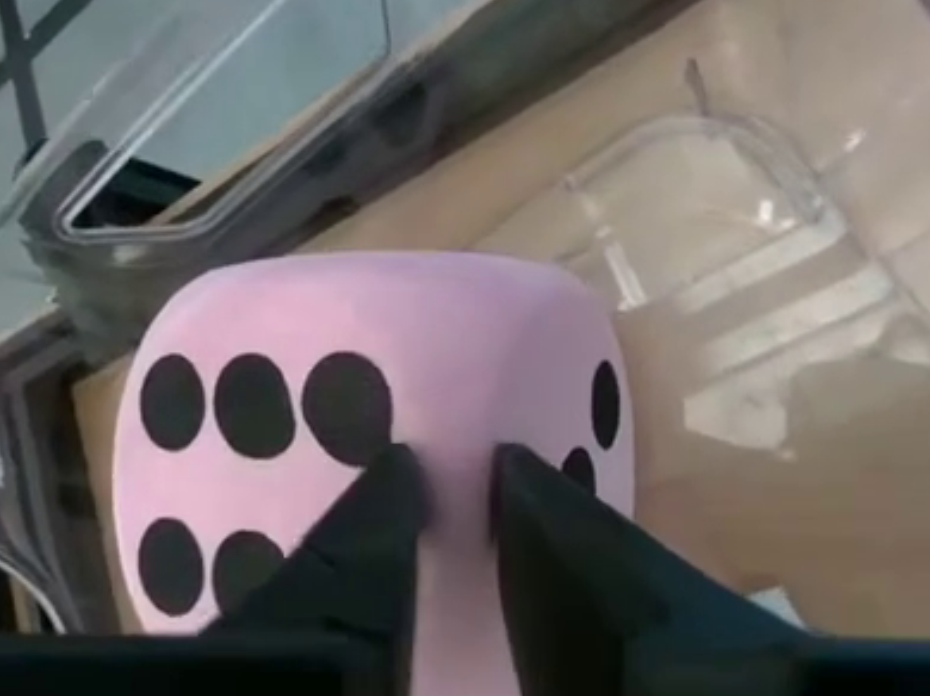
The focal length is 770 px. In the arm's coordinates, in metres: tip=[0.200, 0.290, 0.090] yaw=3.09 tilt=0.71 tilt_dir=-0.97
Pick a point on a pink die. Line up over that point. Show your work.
Pink die: at (320, 358)
Going straight down, the gripper lands at: (438, 483)
Gap right in the picture ≈ -0.019 m
Gap up in the picture ≈ 0.020 m
Picture right, in the arm's axes = (cos(yaw), sin(yaw)) = (cos(3.09), sin(3.09)) = (-0.999, 0.052)
Picture up, in the arm's axes = (-sin(yaw), cos(yaw)) = (-0.052, -0.999)
Move = gap right · picture right + gap up · picture up = -0.019 · (-0.999, 0.052) + 0.020 · (-0.052, -0.999) = (0.018, -0.021) m
Target = tip + move = (0.200, 0.290) + (0.018, -0.021) = (0.218, 0.269) m
Distance to move = √(0.018² + (-0.021)²) = 0.028 m
Lined up already (within 0.02 m)? 0.028 ≥ 0.02, so no
